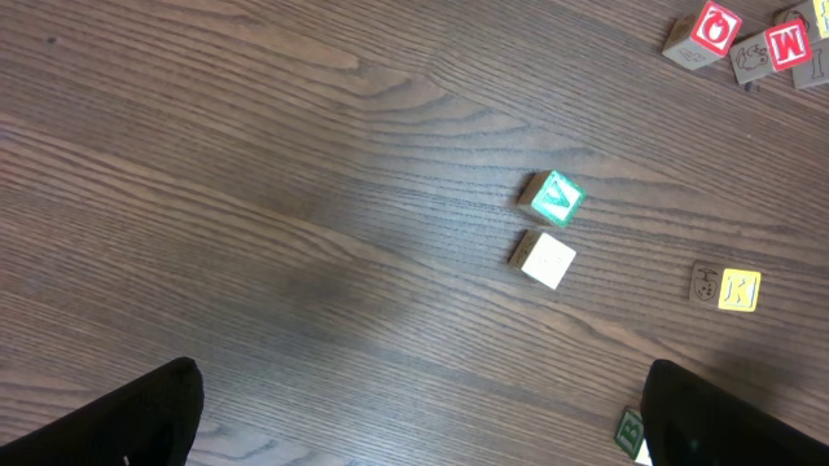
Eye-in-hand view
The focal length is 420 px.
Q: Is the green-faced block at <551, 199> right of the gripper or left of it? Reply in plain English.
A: To grasp the green-faced block at <551, 199>, the jaws have to slide right.
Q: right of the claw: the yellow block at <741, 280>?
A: Yes
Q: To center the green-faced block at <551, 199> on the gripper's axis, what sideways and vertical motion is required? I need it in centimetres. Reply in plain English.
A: The in-plane displacement from the gripper axis to the green-faced block at <551, 199> amounts to 9.2 cm to the right and 3.3 cm down.
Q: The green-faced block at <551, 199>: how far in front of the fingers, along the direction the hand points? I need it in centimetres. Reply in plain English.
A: Along the tool axis, the green-faced block at <551, 199> sits beyond the tool tip by 19.6 cm.
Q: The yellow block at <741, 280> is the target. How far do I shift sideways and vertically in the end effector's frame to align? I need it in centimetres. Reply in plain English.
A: Aligning the claw with the yellow block at <741, 280> in the gripper frame takes 23.7 cm to the right and 9.1 cm down.
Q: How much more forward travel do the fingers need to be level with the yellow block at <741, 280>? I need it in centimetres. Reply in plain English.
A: Along the gripper's pointing direction, the yellow block at <741, 280> lies ahead of the fingertips by 18.7 cm.
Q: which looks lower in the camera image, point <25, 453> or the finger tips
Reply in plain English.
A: In the camera image, point <25, 453> appears lower than the finger tips.
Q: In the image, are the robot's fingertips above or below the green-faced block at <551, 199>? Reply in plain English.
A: In the image, the robot's fingertips are below the green-faced block at <551, 199>.
